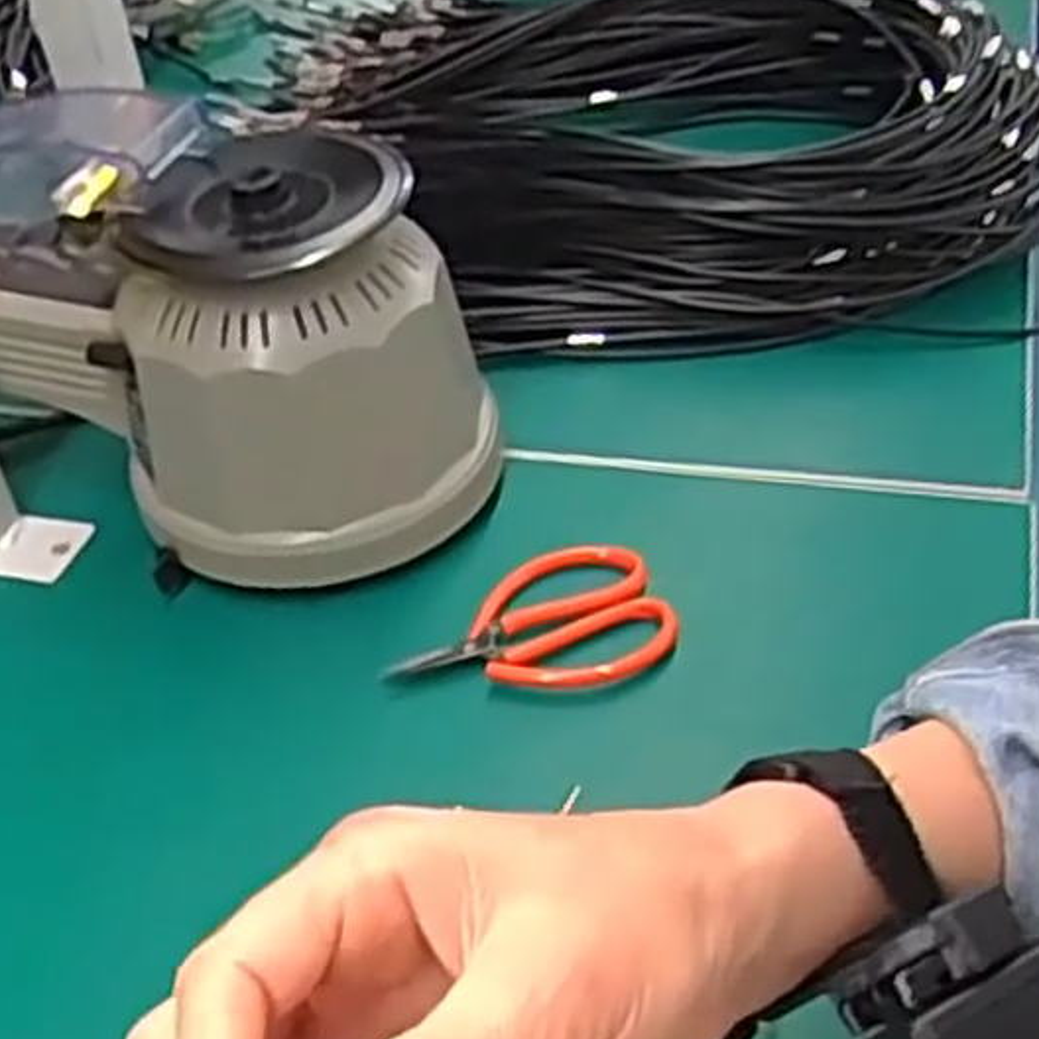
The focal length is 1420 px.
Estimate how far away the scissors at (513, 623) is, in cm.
57.5
